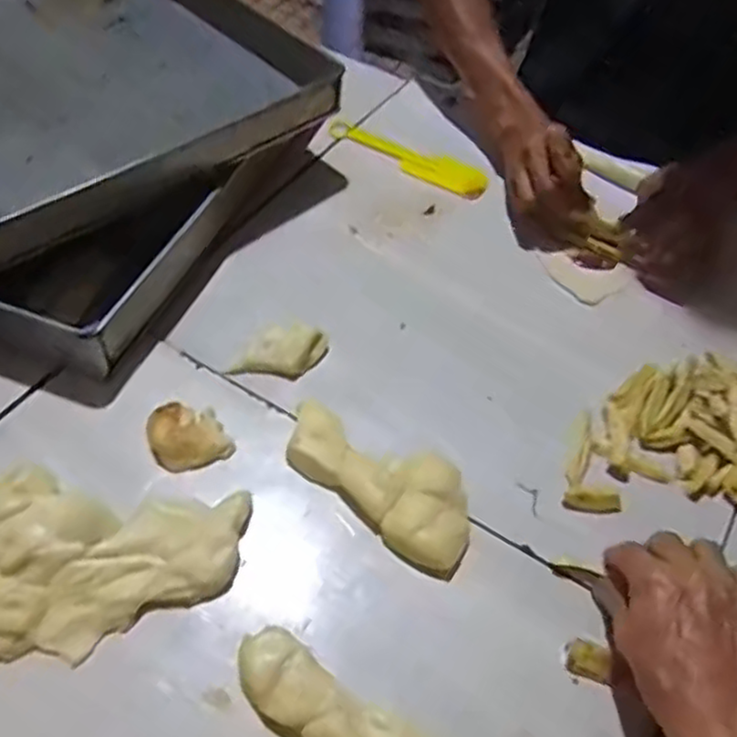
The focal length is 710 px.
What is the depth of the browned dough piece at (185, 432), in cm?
54.6
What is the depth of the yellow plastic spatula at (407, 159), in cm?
78.6
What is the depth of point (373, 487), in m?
0.508
